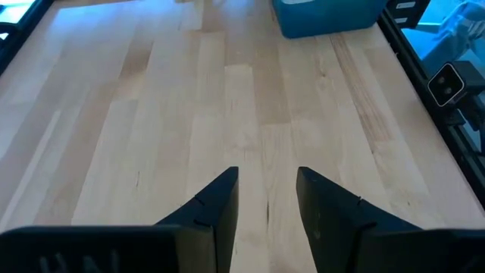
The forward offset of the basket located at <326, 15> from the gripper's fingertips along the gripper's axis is 36.3 centimeters.
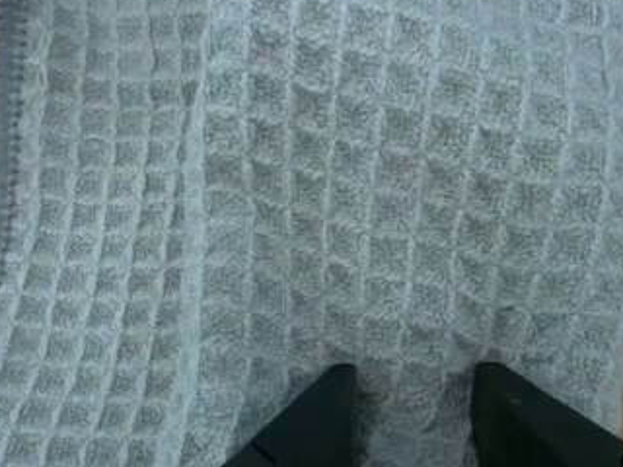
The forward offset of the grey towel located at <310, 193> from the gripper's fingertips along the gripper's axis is 0.7 centimeters.
